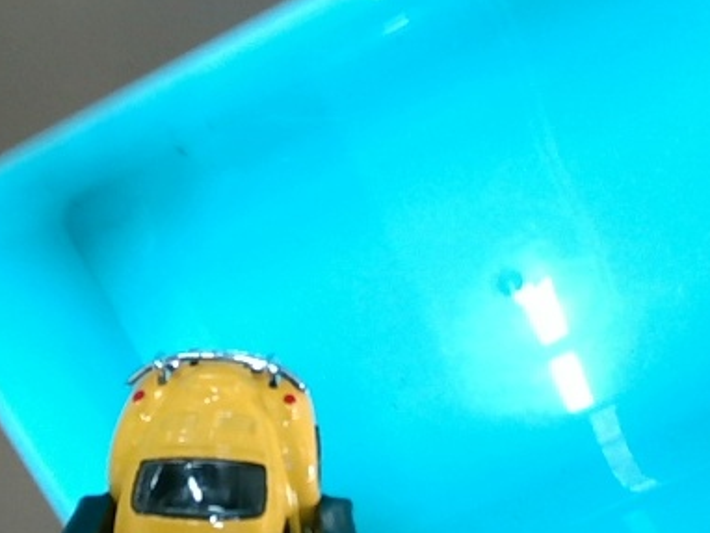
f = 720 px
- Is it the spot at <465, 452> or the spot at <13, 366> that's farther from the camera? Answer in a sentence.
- Of the spot at <465, 452> and the spot at <13, 366>, the one sitting further away is the spot at <465, 452>.
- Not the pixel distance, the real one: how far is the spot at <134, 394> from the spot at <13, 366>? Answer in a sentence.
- A straight line from the spot at <134, 394> to the spot at <13, 366> would be 6.7 cm long.
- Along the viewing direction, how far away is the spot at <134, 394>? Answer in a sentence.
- Looking through the camera, the spot at <134, 394> is about 15.4 cm away.
